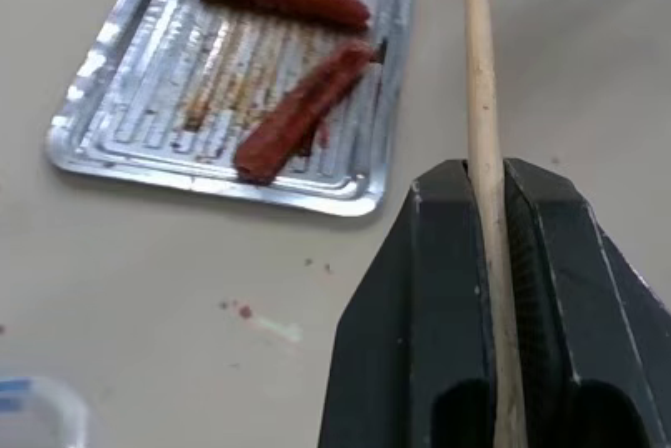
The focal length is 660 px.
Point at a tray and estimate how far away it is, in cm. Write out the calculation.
Position in the image: (178, 77)
Edges: (112, 13), (403, 61)
Apparent size = √((403 − 112)² + (61 − 13)²) = 295 px
Physical size ≈ 13.9 cm
Distance from the camera = focal length × physical size ÷ apparent size = 660 × 13.9 ÷ 295 = 31.1 cm
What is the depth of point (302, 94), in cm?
28.4
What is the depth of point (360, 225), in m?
0.262
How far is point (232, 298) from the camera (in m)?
0.236
